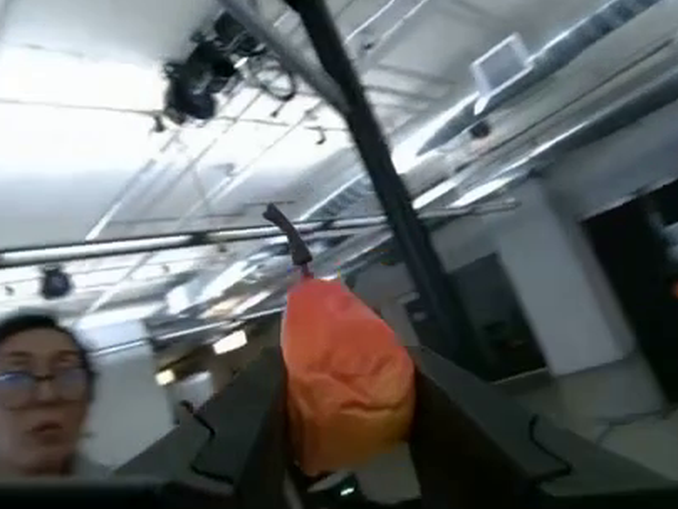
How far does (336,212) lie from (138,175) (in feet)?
5.968

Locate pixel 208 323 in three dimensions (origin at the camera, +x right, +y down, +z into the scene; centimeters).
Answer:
(-109.9, 58.0, 445.0)

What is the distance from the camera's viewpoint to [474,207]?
4598 mm

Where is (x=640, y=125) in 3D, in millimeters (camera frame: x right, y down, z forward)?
(2152, -924, 4110)

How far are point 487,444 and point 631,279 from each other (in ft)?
14.564

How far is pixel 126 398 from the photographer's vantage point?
4.076 meters

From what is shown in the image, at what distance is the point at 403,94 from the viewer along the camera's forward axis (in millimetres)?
3583

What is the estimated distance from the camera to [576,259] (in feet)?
13.774

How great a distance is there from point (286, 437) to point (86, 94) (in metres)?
2.759

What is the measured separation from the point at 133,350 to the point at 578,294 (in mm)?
3479

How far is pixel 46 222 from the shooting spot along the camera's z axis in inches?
124.48

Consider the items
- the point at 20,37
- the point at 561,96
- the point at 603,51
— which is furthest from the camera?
the point at 561,96

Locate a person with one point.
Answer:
(27, 398)

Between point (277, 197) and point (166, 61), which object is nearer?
point (166, 61)

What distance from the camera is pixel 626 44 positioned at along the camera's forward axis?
145.64 inches

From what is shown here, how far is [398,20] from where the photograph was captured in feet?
9.668

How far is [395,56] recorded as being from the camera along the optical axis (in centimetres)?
317.6

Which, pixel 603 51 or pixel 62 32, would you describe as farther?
pixel 603 51
